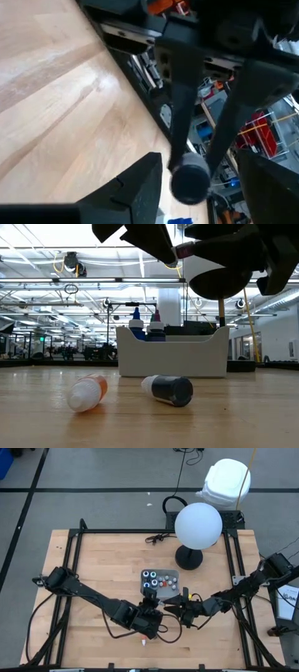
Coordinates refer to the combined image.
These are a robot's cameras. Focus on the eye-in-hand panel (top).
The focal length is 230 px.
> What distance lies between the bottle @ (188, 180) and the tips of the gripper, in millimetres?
12 millimetres
